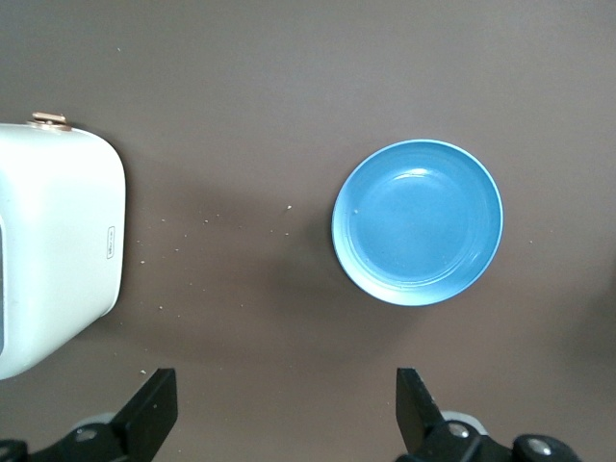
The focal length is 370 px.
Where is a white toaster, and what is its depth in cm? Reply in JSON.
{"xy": [63, 183], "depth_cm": 32.9}
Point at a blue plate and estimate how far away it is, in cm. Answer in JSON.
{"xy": [418, 220], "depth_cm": 44.9}
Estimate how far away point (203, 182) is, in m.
0.446
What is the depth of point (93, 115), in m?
0.428
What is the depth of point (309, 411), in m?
0.520
